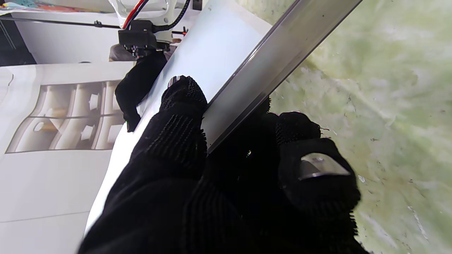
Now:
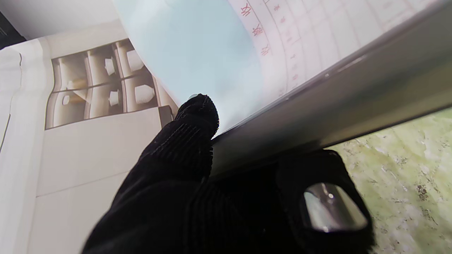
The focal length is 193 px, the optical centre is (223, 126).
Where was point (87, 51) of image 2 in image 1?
[77, 84]
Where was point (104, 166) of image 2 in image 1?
[51, 202]
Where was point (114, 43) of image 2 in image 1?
[105, 82]
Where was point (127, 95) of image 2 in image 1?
[101, 131]
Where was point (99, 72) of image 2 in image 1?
[81, 105]
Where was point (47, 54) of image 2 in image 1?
[38, 80]
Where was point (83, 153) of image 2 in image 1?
[34, 184]
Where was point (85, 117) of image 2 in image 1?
[50, 147]
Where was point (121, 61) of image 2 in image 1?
[106, 99]
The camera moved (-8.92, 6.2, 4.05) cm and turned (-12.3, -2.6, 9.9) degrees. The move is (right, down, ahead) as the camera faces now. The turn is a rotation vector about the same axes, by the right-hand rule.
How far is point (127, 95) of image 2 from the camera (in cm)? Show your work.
Match in image 1: (101, 131)
Lens distortion: small
With the camera's turn undone = (101, 131) rotated by (12.3, 2.6, -9.9) degrees = (111, 110)
Shift in x = 111 − 127 = -16 px
Pixels from centre = 111 − 223 = -112 px
Depth = (focal length × move right − pixels from centre × move ahead) / shift = (193 × (-8.92) − (-112) × 4.05) / (-16) = (-1721.56 − (-453.6)) / (-16) = -1267.96 / (-16) = 79.2 cm
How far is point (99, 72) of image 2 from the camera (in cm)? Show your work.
Match in image 1: (81, 105)
Lens distortion: small
With the camera's turn undone = (81, 105) rotated by (12.3, 2.6, -9.9) degrees = (85, 88)
Shift in y = 88 − 72 = 16 px
Pixels from centre = 88 − 126 = -38 px
Depth = (focal length × move down − pixels from centre × move ahead) / shift = (193 × 6.2 − (-38) × 4.05) / 16 = (1196.6 − (-153.9)) / 16 = 1350.5 / 16 = 84.4 cm
